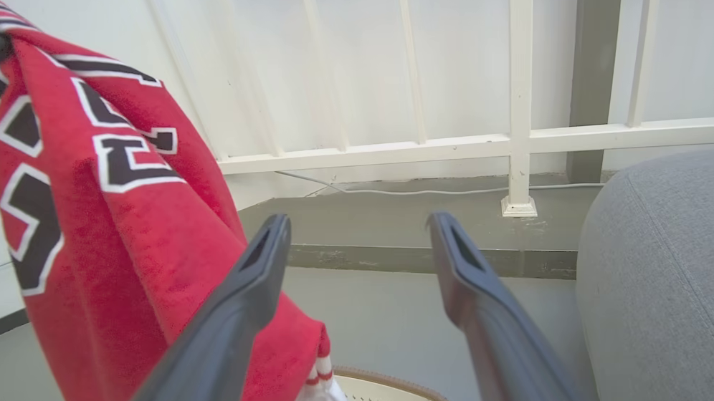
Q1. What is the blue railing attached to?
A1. The railing is white, not blue; its post stands on a grey ledge.

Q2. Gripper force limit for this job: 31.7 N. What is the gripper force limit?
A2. 31.7 N

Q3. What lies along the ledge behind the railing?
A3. A thin white cable.

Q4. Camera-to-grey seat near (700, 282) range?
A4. 278 mm

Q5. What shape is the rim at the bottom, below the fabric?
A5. Curved, like part of a circle.

